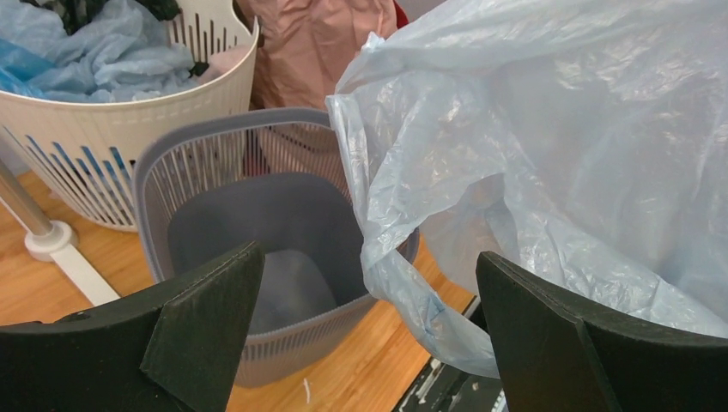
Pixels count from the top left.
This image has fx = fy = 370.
### How much more remote from the camera is the spot at x=266, y=274 than the spot at x=388, y=19 (mm)?
131mm

### The spot at x=41, y=39 is how far from the spot at x=388, y=19 (mm)?
439mm

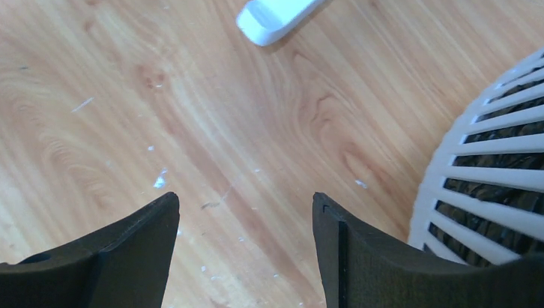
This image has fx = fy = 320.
### How much more remote from the camera is the spot at x=248, y=270 than the spot at x=396, y=243 (mm)?
166mm

### The spot at x=396, y=243 is how far from the spot at x=248, y=270 (mm)?
187mm

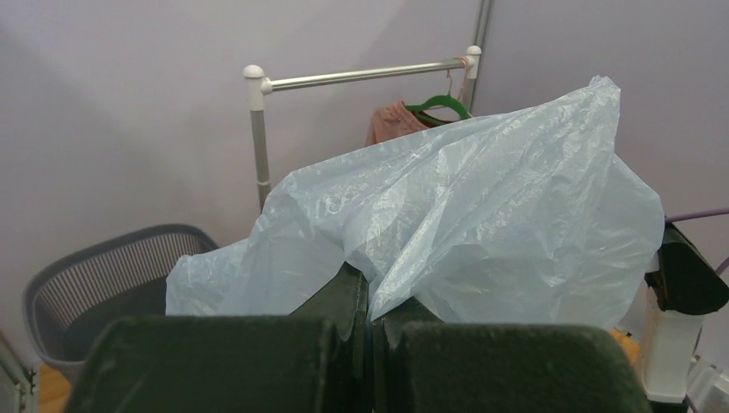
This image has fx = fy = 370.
### How much more remote from the camera is the spot at x=646, y=381 than the spot at x=431, y=263 (mm)?
475mm

### The spot at x=119, y=81 is how far from the spot at x=431, y=263 (mm)?
717mm

